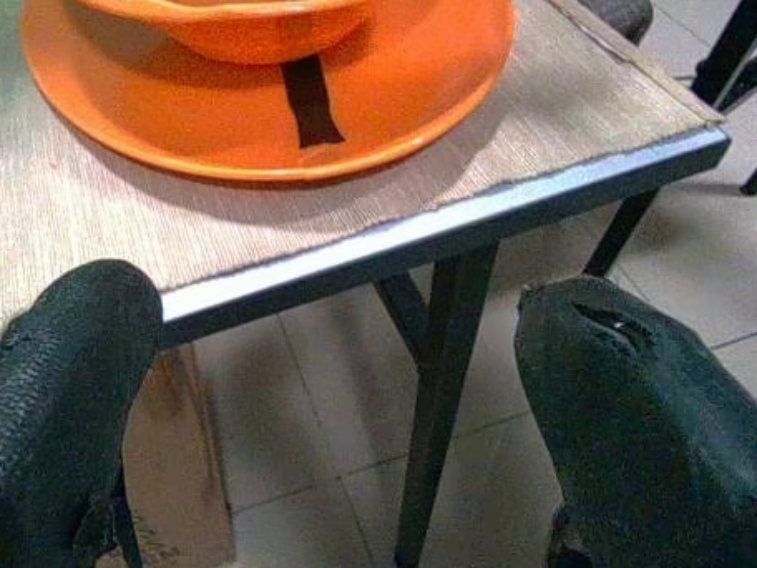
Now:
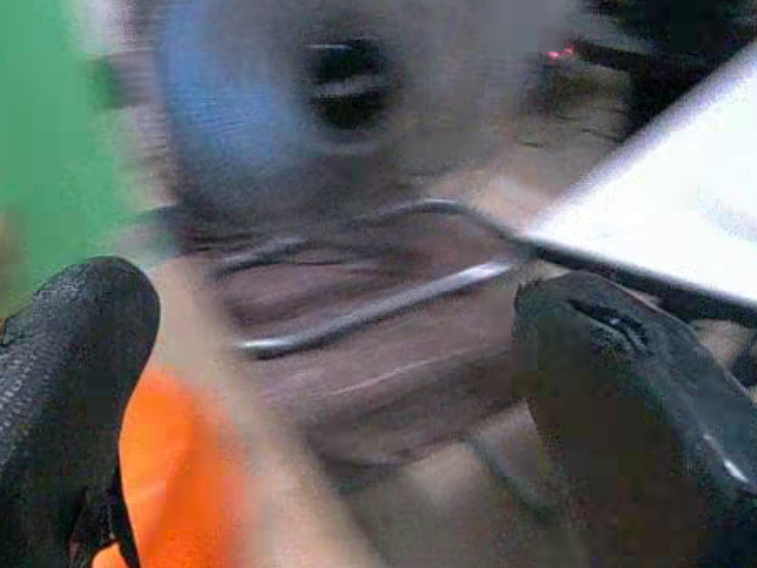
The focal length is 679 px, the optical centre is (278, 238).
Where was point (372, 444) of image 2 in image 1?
hidden
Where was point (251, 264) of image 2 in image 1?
out of view
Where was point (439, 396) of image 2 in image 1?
hidden
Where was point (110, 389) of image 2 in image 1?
on the gripper
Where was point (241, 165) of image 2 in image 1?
out of view
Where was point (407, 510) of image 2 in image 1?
hidden
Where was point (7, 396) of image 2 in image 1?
on the gripper
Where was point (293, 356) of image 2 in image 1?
hidden
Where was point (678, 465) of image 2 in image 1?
on the gripper
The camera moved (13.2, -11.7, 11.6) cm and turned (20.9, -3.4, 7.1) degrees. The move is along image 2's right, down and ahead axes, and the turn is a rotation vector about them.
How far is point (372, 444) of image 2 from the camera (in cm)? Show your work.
Match in image 1: hidden, so can't triangulate
Depth ≈ 68.5 cm
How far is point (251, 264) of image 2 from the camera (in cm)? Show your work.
Match in image 1: out of view, so can't triangulate
Depth ≈ 87.9 cm
